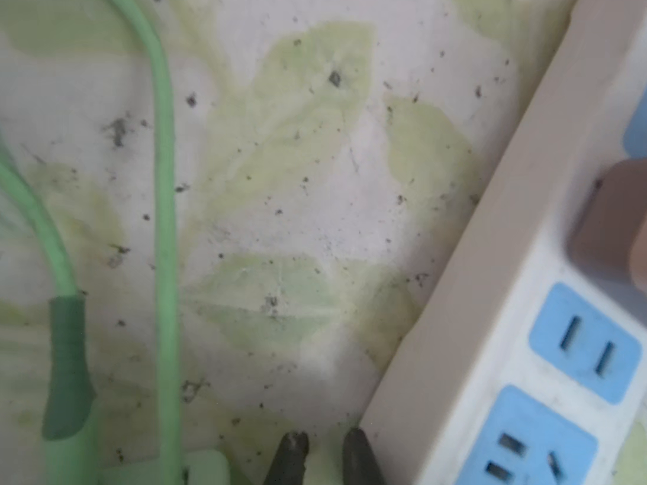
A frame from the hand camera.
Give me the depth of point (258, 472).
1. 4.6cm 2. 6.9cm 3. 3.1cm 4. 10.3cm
4
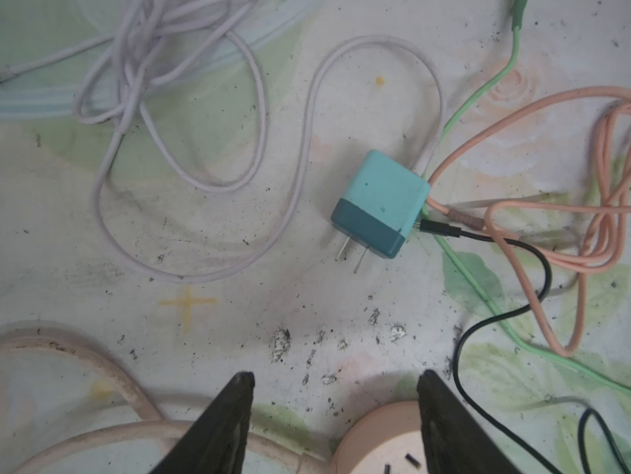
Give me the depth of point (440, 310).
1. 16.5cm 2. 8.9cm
1
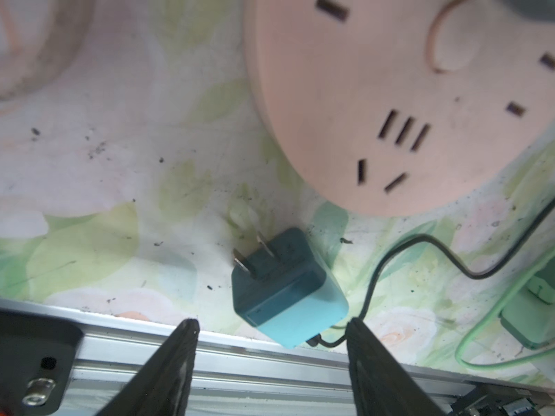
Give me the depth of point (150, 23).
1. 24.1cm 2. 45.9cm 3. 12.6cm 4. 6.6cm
4
